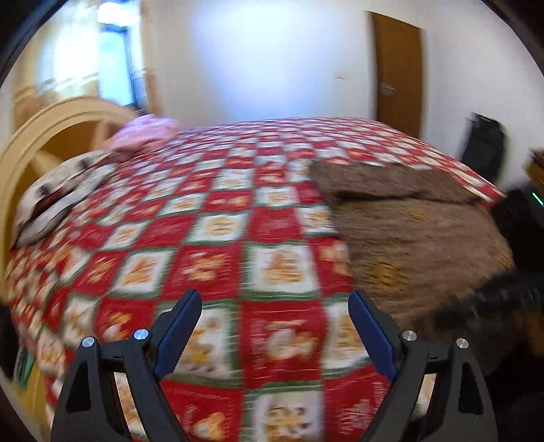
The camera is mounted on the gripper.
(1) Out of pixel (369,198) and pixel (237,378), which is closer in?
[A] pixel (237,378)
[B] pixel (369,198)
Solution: [A] pixel (237,378)
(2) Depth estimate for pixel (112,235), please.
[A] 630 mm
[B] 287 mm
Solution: [B] 287 mm
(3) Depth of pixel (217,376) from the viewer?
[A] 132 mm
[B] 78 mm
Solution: [A] 132 mm
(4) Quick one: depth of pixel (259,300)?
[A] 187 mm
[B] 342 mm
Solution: [A] 187 mm
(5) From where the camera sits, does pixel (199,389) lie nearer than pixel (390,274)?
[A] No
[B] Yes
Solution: [B] Yes
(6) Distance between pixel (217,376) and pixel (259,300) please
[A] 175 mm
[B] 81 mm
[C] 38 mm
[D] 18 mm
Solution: [B] 81 mm
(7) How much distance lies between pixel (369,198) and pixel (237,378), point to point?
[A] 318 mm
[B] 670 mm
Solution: [A] 318 mm
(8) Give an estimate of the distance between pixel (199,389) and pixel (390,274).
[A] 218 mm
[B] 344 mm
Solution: [A] 218 mm
